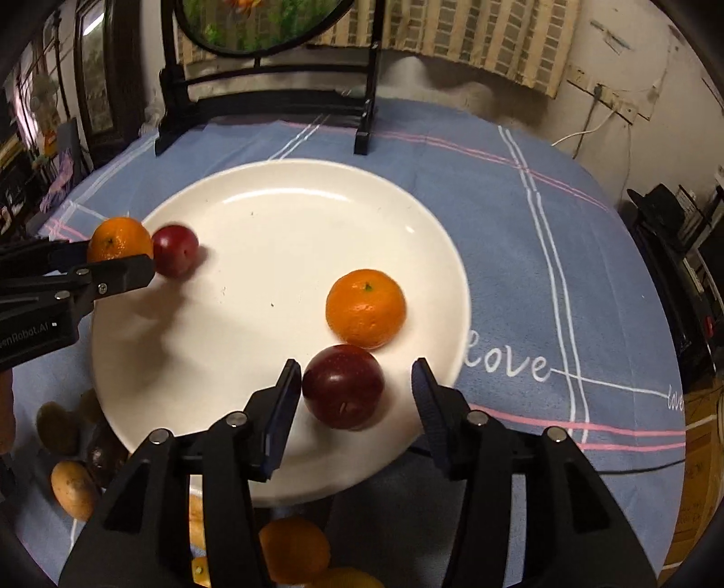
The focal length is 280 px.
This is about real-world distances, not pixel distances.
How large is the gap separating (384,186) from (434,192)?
0.08 meters

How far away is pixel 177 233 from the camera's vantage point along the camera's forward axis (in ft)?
0.52

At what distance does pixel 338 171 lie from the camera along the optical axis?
22.1 centimetres

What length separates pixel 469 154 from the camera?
31.4 cm

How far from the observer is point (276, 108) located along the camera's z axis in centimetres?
33.6

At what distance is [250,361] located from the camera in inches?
5.99

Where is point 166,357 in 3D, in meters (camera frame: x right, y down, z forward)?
(-0.125, 0.040, 0.146)

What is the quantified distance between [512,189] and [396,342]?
24.3 cm

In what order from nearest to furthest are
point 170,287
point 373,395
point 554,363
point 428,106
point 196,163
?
1. point 373,395
2. point 554,363
3. point 170,287
4. point 196,163
5. point 428,106

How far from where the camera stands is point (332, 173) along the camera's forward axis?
0.22 meters

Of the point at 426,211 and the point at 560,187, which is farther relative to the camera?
the point at 560,187

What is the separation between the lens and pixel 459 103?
0.76 m

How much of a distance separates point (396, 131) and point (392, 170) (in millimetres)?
115

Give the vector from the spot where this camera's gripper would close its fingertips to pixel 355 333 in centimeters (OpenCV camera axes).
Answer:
(-0.3, -1.7, 1.4)

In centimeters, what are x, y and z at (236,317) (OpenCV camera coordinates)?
(-7.9, 1.4, 16.7)

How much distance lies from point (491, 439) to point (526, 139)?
20.68 inches

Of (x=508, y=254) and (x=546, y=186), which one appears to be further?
(x=546, y=186)

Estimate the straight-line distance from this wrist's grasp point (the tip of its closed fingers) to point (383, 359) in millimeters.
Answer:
30

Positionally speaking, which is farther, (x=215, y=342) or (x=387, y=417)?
(x=215, y=342)

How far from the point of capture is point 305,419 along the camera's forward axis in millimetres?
134

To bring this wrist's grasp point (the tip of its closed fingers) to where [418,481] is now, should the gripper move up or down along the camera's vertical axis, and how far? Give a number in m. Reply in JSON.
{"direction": "down", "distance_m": 0.061}

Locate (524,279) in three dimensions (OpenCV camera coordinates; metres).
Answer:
(0.135, -0.013, 0.198)

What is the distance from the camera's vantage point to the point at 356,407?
0.12 meters

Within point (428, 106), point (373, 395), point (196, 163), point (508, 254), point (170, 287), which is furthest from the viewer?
point (428, 106)

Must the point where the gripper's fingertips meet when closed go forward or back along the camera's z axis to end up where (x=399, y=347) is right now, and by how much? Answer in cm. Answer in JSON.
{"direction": "forward", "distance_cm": 3.1}

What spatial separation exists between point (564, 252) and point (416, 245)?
165 millimetres
